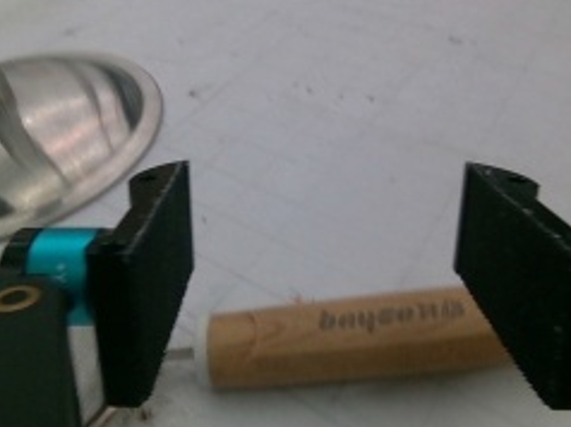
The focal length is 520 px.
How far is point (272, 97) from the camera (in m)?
0.262
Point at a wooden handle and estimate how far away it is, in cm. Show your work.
Position in the image: (418, 332)
Opposite edges: (348, 300), (355, 376)
Apparent size = sqrt((355 - 348)**2 + (376 - 300)**2) = 76 px
True size ~ 2.1 cm
Distance = focal length * true size / apparent size = 520 * 2.1 / 76 = 14.4 cm
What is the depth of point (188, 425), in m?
0.146
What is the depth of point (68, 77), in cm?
27.7
